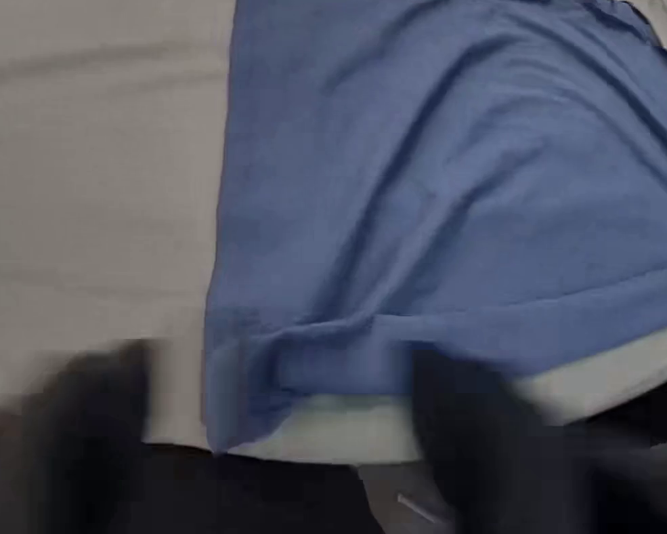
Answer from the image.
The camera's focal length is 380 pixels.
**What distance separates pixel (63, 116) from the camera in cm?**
20.4 cm

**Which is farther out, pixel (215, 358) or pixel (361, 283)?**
pixel (361, 283)

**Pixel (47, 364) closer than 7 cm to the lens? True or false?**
false

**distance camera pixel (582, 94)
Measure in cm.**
31.5 cm

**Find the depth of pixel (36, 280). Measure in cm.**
16.3 cm

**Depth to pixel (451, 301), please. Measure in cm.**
20.1 cm

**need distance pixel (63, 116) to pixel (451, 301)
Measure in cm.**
27.2 cm

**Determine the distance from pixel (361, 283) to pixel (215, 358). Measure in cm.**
8.0 cm

